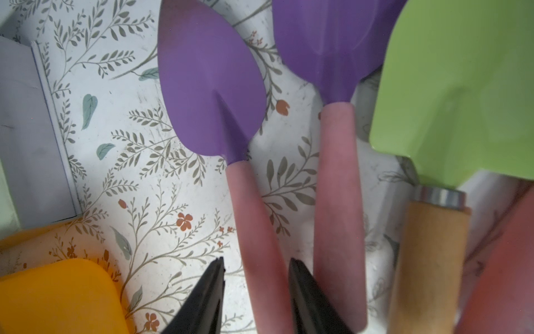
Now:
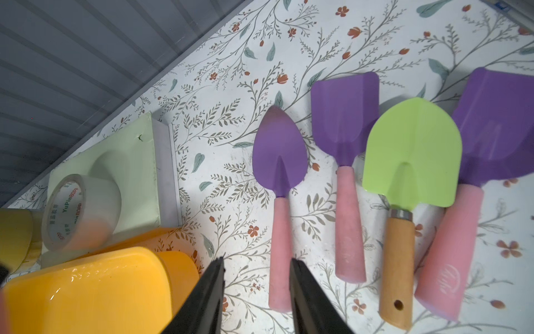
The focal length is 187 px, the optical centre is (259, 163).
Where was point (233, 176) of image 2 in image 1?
[145, 132]
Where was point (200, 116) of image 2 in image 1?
[80, 22]
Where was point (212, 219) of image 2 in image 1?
[122, 204]
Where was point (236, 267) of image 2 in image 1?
[165, 274]
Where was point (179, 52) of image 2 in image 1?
out of view
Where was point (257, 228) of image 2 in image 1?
[190, 217]
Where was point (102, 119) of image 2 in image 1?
out of view
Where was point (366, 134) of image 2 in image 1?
[384, 31]
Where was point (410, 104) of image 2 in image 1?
out of view
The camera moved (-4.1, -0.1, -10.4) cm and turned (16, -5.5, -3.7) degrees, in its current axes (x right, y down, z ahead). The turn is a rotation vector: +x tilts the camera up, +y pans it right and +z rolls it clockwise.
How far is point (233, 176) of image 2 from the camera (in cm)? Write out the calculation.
In image 1: (145, 132)
Lens distortion: small
With the camera's turn undone = (145, 132) rotated by (-16, 5.5, 3.7) degrees = (170, 179)
Parallax in x = 170 − 233 = -63 px
Pixels from centre = 170 − 259 = -89 px
Depth = (focal length × move right − pixels from centre × move ahead) / parallax = (187 × (-4.1) − (-89) × (-10.4)) / (-63) = (-766.7 − 925.6) / (-63) = -1692.3 / (-63) = 26.9 cm
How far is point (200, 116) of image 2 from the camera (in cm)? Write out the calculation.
In image 1: (80, 22)
Lens distortion: small, but non-square pixels can throw off triangulation
Depth ≈ 31.9 cm
